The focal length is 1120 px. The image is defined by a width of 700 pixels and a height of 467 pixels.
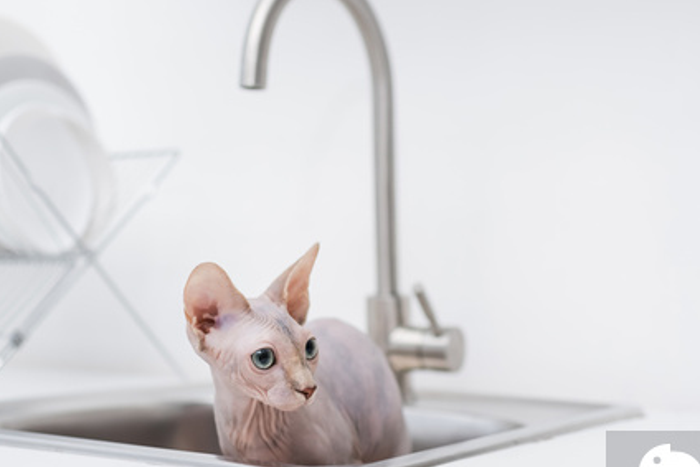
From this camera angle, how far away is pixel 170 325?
1565mm

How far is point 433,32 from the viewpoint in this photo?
1341 mm

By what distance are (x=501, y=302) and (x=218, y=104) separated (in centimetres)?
50

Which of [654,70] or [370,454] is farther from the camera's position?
[654,70]

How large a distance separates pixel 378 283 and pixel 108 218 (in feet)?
1.46

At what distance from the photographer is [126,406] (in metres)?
1.23

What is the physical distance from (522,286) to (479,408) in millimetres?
167

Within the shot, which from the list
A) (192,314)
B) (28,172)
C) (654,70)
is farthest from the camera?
(28,172)

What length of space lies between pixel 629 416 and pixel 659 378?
0.10 meters

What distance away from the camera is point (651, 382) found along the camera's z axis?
1194 millimetres

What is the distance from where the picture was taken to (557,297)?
1.25 meters

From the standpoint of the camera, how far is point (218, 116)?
1.53 m

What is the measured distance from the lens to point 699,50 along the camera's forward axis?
45.9 inches

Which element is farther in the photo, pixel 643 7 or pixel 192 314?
pixel 643 7

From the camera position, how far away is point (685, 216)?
118 cm

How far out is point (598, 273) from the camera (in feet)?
4.03

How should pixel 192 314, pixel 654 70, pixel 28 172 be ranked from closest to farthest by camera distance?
pixel 192 314
pixel 654 70
pixel 28 172

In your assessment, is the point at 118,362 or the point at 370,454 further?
the point at 118,362

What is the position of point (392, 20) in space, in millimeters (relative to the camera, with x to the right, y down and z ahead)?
(51, -260, 1374)

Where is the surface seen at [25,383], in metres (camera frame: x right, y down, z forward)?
(-0.43, 0.20, 1.48)

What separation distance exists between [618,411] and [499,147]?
0.34 meters

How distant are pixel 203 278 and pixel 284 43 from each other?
703 millimetres

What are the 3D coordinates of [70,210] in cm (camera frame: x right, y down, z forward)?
(-37, -3, 148)
